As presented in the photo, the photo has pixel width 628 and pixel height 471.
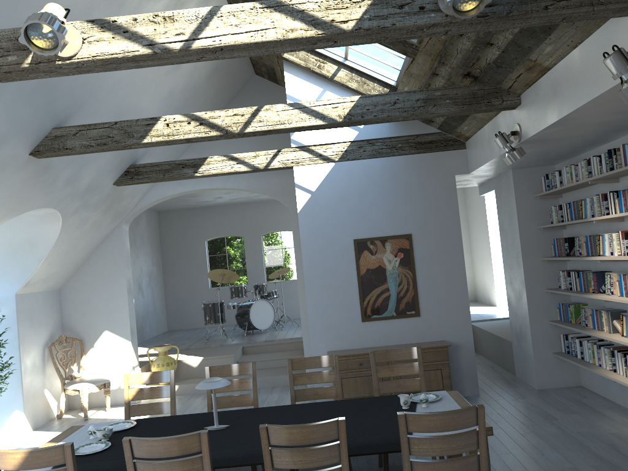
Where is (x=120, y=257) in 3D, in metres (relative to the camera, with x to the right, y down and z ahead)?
(-2.93, 0.33, 8.25)

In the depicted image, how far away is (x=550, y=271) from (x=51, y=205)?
601 cm

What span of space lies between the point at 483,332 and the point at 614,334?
139 inches

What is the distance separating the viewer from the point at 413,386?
15.8ft

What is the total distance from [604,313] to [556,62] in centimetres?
282

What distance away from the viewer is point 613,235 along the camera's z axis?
5.28m

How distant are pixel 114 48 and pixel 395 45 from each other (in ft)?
9.52

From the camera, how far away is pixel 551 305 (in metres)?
6.80

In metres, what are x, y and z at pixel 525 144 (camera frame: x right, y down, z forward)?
(2.01, -0.87, 5.18)

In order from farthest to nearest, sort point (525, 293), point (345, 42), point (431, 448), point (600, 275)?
point (525, 293), point (600, 275), point (345, 42), point (431, 448)

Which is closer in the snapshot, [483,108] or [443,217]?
[483,108]

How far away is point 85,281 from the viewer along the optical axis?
824cm

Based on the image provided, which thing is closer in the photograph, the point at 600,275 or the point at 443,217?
the point at 600,275

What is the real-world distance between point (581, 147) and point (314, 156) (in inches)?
121

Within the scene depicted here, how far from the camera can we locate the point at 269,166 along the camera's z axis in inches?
275

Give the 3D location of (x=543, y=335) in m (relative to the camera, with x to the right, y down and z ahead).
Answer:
(2.86, 1.25, 6.78)

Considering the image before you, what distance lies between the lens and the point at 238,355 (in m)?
9.30

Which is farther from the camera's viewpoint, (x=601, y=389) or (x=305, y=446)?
(x=601, y=389)

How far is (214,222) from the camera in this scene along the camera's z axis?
13431 millimetres

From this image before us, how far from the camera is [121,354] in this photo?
8181 mm

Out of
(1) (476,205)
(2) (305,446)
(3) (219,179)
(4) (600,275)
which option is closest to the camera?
(2) (305,446)

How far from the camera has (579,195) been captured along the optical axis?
630 centimetres

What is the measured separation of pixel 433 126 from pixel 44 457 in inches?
220
